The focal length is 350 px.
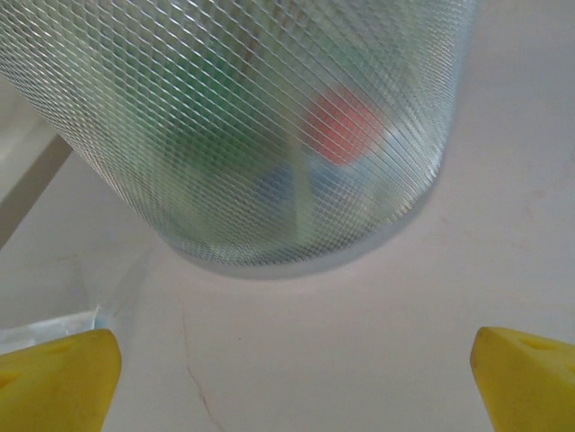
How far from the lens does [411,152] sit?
0.566 ft

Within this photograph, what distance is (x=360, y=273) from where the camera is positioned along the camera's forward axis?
187 mm

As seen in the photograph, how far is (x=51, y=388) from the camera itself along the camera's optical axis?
70 mm

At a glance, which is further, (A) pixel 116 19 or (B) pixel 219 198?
(B) pixel 219 198

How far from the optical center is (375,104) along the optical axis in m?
0.133

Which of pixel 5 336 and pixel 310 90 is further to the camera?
pixel 5 336

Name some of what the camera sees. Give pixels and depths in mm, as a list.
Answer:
- bin [270, 135]: 123 mm

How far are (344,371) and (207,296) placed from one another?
8.6 cm

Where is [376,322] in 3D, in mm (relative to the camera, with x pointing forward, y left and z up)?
(168, -42, -51)

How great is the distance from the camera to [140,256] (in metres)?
0.231

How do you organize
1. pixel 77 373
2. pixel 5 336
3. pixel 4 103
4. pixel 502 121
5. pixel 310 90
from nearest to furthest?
pixel 77 373 → pixel 310 90 → pixel 5 336 → pixel 502 121 → pixel 4 103

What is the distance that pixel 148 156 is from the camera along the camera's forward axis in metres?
0.130

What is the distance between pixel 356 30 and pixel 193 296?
0.519 feet

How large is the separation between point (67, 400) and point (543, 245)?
20.2 cm

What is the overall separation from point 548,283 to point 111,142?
0.646ft

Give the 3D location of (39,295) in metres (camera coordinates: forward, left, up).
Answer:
(0.229, 0.163, -0.052)

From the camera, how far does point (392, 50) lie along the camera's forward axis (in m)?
0.120

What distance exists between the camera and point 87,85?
10.8cm
